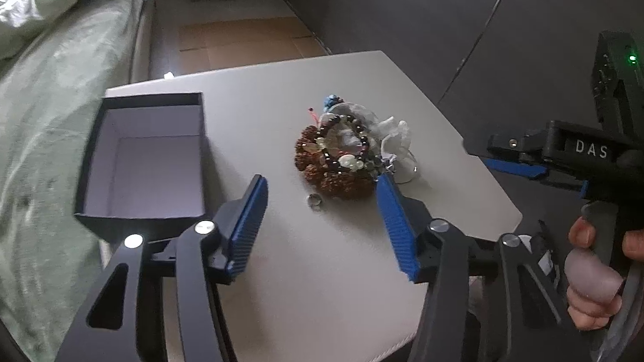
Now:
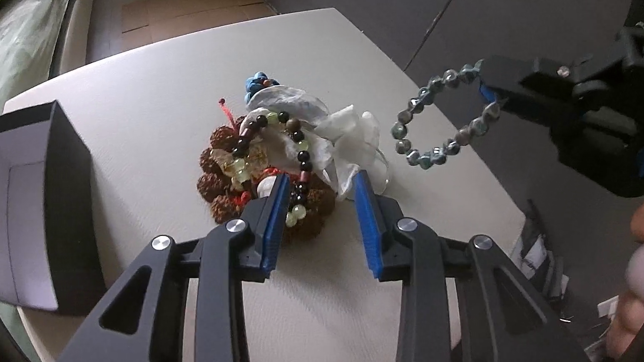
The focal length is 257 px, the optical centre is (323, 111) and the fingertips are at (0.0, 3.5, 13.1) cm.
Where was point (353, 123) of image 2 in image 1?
[394, 129]
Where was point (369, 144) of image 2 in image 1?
[403, 146]
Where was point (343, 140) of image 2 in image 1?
[387, 140]
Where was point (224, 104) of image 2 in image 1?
[312, 111]
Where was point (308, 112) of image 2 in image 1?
[367, 121]
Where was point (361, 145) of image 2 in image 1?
[398, 146]
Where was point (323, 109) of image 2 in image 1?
[375, 119]
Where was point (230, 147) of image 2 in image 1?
[315, 139]
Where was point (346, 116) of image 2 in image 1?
[389, 124]
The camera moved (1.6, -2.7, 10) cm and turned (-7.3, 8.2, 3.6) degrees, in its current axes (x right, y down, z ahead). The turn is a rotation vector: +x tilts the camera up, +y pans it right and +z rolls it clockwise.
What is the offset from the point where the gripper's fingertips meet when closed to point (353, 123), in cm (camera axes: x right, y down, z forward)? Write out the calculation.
Same point in image 1: (394, 129)
Lens distortion: small
Corrected for the turn = (394, 129) rotated by (7.3, -8.2, -3.6) degrees = (356, 93)
Disparity in y = 93 - 123 = -30 px
Pixels from centre = 93 - 111 = -18 px
Depth = (focal length * move down - pixels from centre * move ahead) / disparity = (257 * (-2.7) - (-18) * 10) / (-30) = (-693.9 - (-180)) / (-30) = -513.9 / (-30) = 17.1 cm
Right of the camera = (x - centre x) * depth / focal length = (353 - 323) * 17.1 / 257 = 2.0 cm
Down from the camera = (y - centre y) * depth / focal length = (123 - 111) * 17.1 / 257 = 0.8 cm
Offset = (right, down, depth) - fingertips = (2.0, 0.8, 17.1) - (0.0, 3.5, 13.1) = (2.0, -2.7, 4.0) cm
If I closed now, would that point be between the fingertips? no
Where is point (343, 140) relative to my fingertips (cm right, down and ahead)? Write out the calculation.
Same point in image 1: (387, 140)
Lens distortion: small
Corrected for the turn = (387, 140) rotated by (7.3, -8.2, -3.6) degrees = (349, 104)
Disparity in y = 104 - 140 = -36 px
Pixels from centre = 104 - 111 = -7 px
Depth = (focal length * move down - pixels from centre * move ahead) / disparity = (257 * (-2.7) - (-7) * 10) / (-36) = (-693.9 - (-70)) / (-36) = -623.9 / (-36) = 17.3 cm
Right of the camera = (x - centre x) * depth / focal length = (343 - 323) * 17.3 / 257 = 1.3 cm
Down from the camera = (y - centre y) * depth / focal length = (140 - 111) * 17.3 / 257 = 2.0 cm
Offset = (right, down, depth) - fingertips = (1.3, 2.0, 17.3) - (0.0, 3.5, 13.1) = (1.3, -1.5, 4.2) cm
If I closed now, would that point be between the fingertips? no
